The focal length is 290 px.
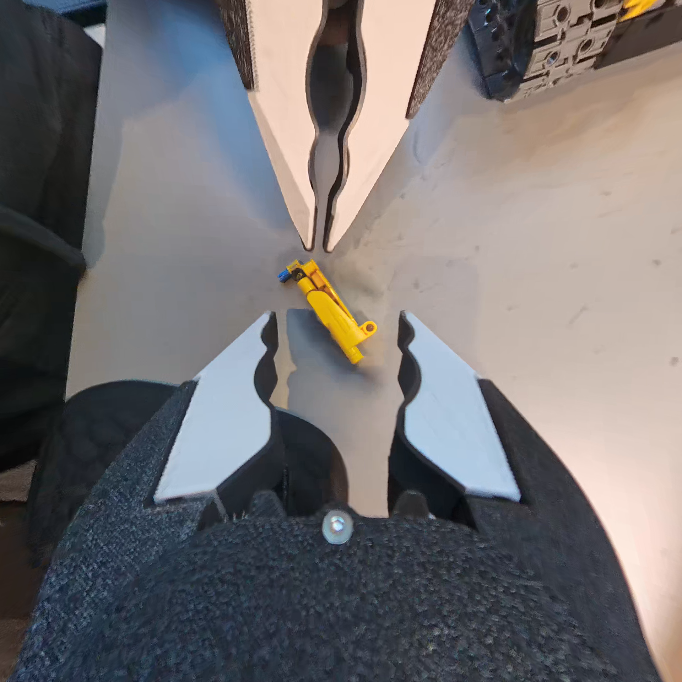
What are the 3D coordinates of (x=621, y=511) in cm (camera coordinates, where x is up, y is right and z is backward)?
(-9.2, 15.2, -15.5)

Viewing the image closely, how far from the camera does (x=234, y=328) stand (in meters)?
0.178

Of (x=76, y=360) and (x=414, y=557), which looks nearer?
(x=414, y=557)

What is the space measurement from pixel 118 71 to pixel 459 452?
30.1 centimetres

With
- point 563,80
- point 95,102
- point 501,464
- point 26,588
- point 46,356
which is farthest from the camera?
point 26,588

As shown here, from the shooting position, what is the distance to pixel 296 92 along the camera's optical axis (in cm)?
10.4

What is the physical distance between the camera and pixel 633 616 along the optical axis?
1.76 inches

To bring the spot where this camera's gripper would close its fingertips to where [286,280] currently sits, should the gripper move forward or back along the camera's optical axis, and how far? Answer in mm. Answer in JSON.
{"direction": "forward", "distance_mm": 20}

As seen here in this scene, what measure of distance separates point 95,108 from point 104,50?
39 millimetres

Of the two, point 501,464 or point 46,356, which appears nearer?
point 501,464

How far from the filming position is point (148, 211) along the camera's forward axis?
0.186 m

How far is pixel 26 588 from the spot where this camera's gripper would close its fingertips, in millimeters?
360

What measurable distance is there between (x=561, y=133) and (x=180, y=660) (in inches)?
10.06

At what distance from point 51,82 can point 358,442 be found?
0.905 feet

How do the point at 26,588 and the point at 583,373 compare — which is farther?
the point at 26,588

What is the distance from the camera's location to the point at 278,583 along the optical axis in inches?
1.76

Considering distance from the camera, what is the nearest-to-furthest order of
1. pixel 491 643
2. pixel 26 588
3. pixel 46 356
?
pixel 491 643 → pixel 46 356 → pixel 26 588

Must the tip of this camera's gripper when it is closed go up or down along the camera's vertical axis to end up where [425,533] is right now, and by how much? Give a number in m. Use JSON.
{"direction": "down", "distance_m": 0.048}

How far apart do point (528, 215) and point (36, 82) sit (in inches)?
11.06

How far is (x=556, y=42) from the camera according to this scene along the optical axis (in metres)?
0.131

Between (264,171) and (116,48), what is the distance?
13.8cm

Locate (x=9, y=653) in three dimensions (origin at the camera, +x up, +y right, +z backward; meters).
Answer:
(-0.756, -0.801, -0.692)

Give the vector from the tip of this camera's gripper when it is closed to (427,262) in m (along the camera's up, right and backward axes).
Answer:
(0.032, 0.051, -0.017)

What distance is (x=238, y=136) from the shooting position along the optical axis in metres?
0.184

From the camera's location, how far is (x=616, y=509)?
15.5 cm

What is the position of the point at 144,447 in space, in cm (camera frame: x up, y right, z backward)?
(-2.6, -4.8, -6.9)

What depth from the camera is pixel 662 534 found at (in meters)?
0.153
